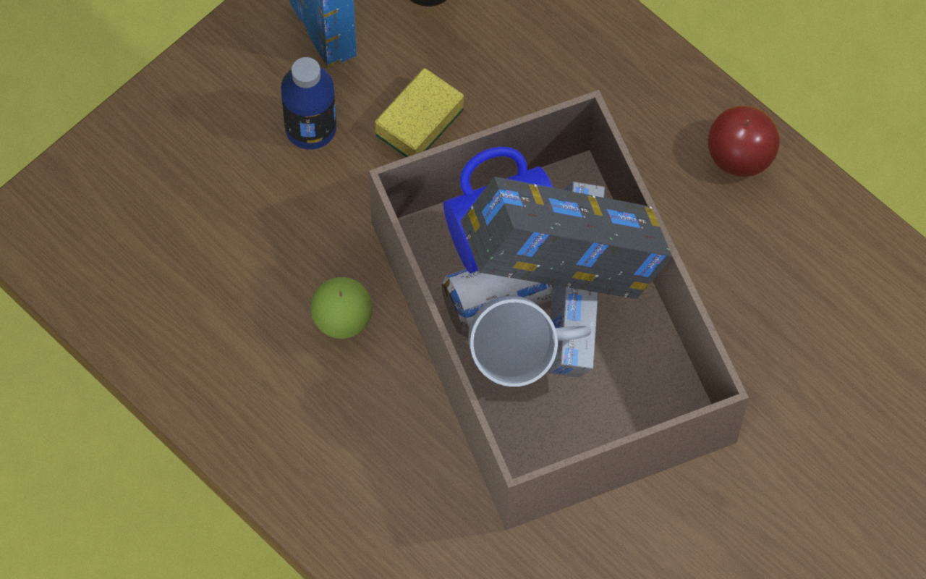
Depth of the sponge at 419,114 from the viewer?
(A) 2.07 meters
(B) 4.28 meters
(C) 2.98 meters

(C)

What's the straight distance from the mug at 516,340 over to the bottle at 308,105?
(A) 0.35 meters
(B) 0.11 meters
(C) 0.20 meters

(A)

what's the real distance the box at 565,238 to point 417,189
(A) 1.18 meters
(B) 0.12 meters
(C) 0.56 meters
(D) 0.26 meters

(D)

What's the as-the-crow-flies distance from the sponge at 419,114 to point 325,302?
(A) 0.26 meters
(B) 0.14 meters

(A)

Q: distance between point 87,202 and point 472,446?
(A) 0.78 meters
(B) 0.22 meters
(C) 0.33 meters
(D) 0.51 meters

(D)

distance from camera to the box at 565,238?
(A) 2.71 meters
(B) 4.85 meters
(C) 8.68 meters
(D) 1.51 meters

(A)

